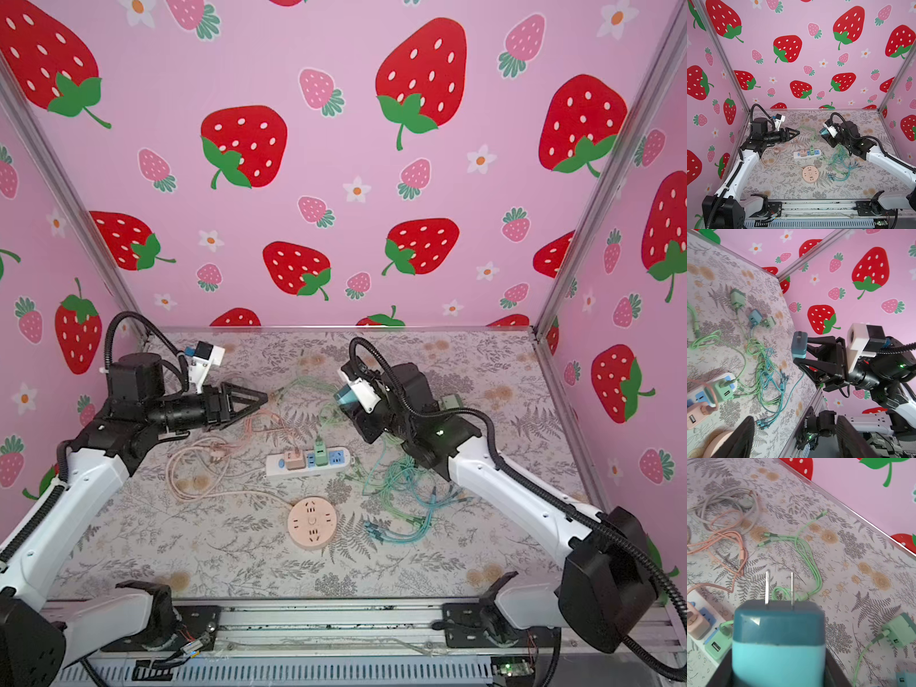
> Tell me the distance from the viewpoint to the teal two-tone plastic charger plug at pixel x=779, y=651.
Around 78 mm.
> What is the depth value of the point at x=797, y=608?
Around 82 mm.
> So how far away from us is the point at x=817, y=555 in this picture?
Around 421 mm.
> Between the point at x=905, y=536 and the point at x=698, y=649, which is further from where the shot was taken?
The point at x=905, y=536.
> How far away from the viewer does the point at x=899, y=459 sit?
Around 405 mm.
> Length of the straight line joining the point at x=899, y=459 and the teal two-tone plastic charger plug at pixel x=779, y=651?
Around 475 mm.
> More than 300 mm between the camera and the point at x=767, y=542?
Yes.
